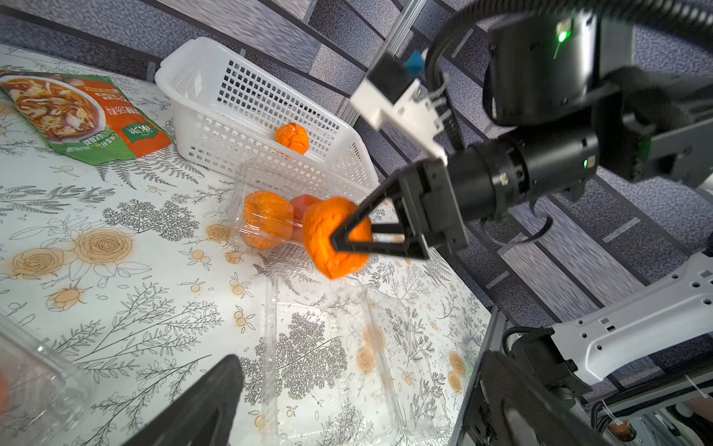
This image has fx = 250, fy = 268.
- Would it be a mistake to describe the orange at column 268, row 216 as being to the left of the green packet at column 90, row 124 in this photo? Answer in JSON.
- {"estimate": "yes"}
- Assuming x increases rightward, does the container at column 231, row 104 have a larger x-coordinate than the image's centre pixel? Answer in JSON.
- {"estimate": "no"}
- To find the green packet at column 90, row 124 in the image after spotting the orange at column 268, row 216, should I look right or left? Answer in JSON.
- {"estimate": "left"}
- Suppose the image is mirrored so that its top and bottom trade places. Is the container at column 231, row 104 then on the left or right side? Answer in JSON.
- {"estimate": "left"}
